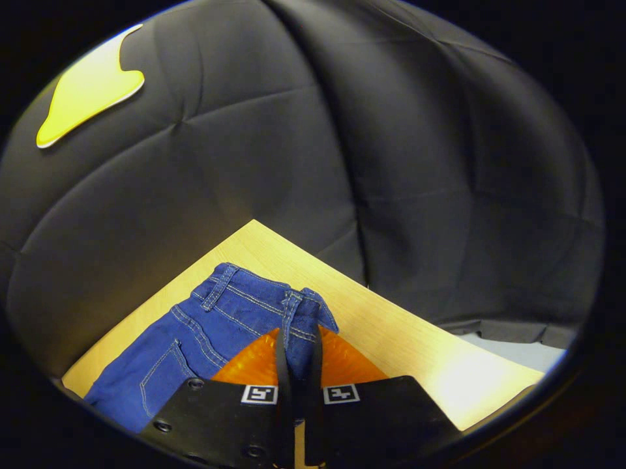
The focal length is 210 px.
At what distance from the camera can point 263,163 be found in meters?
0.286

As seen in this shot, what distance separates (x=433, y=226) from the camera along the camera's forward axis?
0.402m

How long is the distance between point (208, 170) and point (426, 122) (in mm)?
381

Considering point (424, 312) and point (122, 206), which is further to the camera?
point (424, 312)

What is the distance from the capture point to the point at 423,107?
0.906ft

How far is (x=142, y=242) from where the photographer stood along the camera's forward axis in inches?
8.22

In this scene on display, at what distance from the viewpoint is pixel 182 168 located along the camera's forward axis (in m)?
0.207

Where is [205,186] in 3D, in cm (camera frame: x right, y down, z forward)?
(-14.1, -7.4, 24.4)

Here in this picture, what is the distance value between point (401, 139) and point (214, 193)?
0.346m

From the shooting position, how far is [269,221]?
34.3 cm

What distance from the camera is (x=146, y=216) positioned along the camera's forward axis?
0.653 feet

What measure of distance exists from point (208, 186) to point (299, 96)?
0.708ft

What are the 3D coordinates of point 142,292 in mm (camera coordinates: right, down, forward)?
(-257, 99, 227)

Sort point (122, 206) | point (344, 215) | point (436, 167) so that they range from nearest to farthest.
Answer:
point (122, 206)
point (436, 167)
point (344, 215)

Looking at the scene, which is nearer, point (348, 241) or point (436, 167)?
point (436, 167)

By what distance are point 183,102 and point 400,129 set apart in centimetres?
35.8

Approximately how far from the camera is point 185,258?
26.6 centimetres
